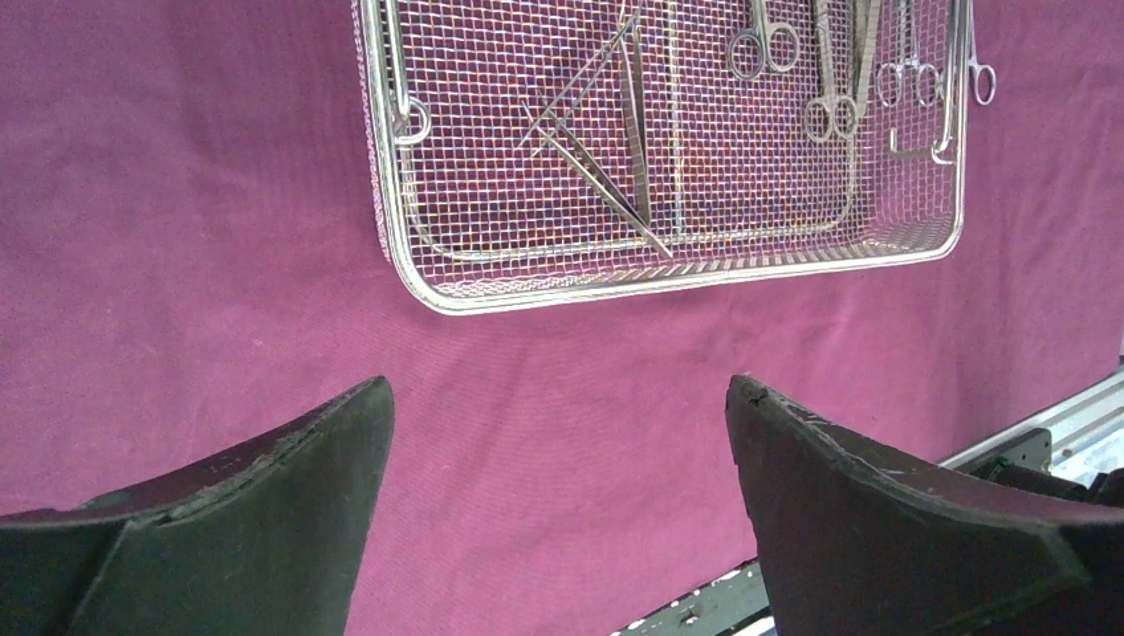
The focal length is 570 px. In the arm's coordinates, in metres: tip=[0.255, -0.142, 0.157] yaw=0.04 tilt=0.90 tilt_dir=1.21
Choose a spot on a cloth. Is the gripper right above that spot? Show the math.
Cloth: pixel (208, 304)
Going straight down, the gripper lands at: (430, 335)
Gap right in the image ≈ -0.093 m
Gap up in the image ≈ 0.018 m
Image right, in the arm's axes = (cos(yaw), sin(yaw)) = (cos(0.04), sin(0.04)) = (0.999, 0.040)
Image up, in the arm's axes = (-sin(yaw), cos(yaw)) = (-0.040, 0.999)
Move = gap right * image right + gap up * image up = -0.093 * (0.999, 0.040) + 0.018 * (-0.040, 0.999) = (-0.094, 0.014) m
Target = tip + move = (0.255, -0.142) + (-0.094, 0.014) = (0.161, -0.128) m
Length of the move = sqrt((-0.094)^2 + 0.014^2) = 0.095 m
Lined up (within 0.02 m)? 0.095 >= 0.02, so no
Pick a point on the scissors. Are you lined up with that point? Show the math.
Scissors: pixel (766, 32)
Going straight down, the gripper lands at: (430, 335)
Gap right in the image ≈ 0.208 m
Gap up in the image ≈ 0.179 m
Image right, in the arm's axes = (cos(yaw), sin(yaw)) = (cos(0.04), sin(0.04)) = (0.999, 0.040)
Image up, in the arm's axes = (-sin(yaw), cos(yaw)) = (-0.040, 0.999)
Move = gap right * image right + gap up * image up = 0.208 * (0.999, 0.040) + 0.179 * (-0.040, 0.999) = (0.201, 0.187) m
Target = tip + move = (0.255, -0.142) + (0.201, 0.187) = (0.456, 0.045) m
Length of the move = sqrt(0.201^2 + 0.187^2) = 0.275 m
Lined up (within 0.02 m)? 0.275 >= 0.02, so no
